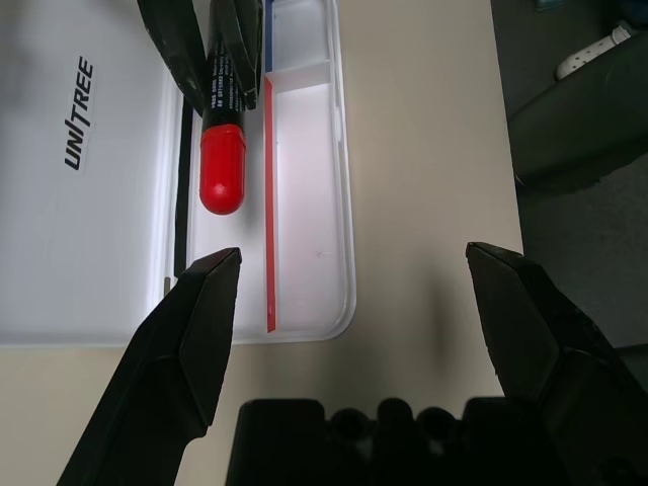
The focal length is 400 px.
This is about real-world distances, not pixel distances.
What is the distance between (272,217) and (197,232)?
4.0 cm

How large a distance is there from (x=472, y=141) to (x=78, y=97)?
0.581 feet

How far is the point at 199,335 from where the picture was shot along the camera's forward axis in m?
0.091

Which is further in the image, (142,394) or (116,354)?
(116,354)

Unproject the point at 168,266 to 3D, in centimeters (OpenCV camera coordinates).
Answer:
(-7.5, 1.2, 19.1)

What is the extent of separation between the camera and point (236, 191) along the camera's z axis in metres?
0.153

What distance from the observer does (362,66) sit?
21.1 centimetres

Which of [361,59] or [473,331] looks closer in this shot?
[473,331]

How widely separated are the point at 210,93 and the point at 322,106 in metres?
0.065

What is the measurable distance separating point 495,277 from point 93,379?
196 millimetres

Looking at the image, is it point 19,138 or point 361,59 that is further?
point 361,59

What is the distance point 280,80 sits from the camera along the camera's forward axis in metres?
0.211

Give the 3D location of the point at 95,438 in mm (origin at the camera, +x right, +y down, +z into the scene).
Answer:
(-37, 32, 63)

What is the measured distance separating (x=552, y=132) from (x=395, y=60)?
217mm

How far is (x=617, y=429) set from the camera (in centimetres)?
6.4

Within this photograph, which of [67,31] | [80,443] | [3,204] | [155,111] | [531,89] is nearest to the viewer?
[80,443]

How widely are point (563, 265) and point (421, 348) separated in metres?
0.798

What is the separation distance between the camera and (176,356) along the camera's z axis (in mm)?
78

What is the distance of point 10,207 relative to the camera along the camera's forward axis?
138mm

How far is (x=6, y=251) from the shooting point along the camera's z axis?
0.135 metres

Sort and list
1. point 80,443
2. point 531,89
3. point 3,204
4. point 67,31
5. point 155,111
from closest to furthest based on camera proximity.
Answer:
1. point 80,443
2. point 3,204
3. point 67,31
4. point 155,111
5. point 531,89

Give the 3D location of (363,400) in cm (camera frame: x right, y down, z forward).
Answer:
(1.7, 6.7, 16.8)

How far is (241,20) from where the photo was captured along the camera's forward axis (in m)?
0.153
